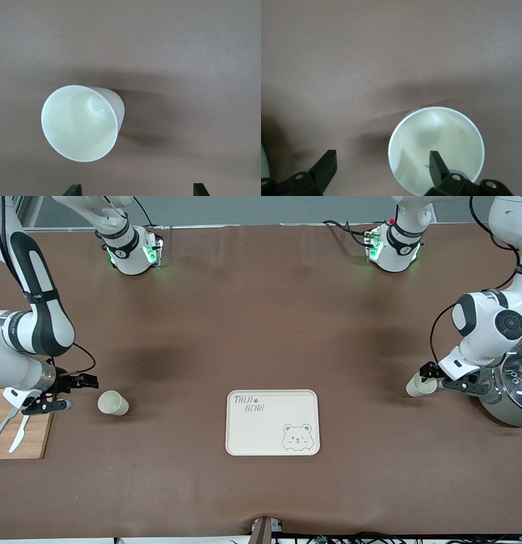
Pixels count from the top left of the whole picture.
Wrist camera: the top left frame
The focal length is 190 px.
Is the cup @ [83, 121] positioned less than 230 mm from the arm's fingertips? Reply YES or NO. YES
